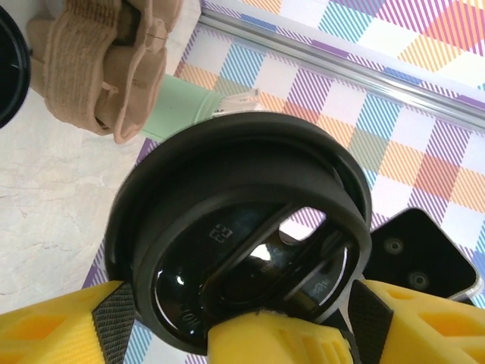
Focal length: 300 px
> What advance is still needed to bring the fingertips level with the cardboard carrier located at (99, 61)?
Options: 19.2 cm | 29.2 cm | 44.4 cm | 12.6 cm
19.2 cm
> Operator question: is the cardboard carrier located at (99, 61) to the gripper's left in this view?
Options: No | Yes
Yes
